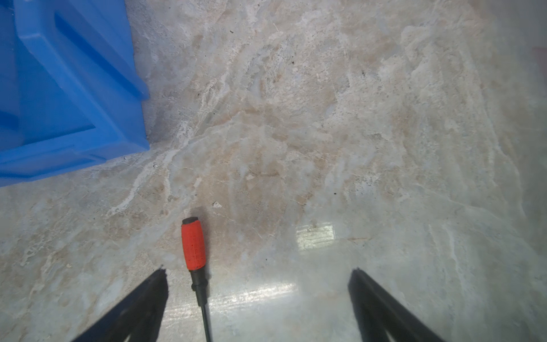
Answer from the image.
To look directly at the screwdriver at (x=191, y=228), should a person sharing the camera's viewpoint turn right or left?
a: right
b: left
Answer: b
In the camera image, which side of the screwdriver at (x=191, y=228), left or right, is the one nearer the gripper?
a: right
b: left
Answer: a
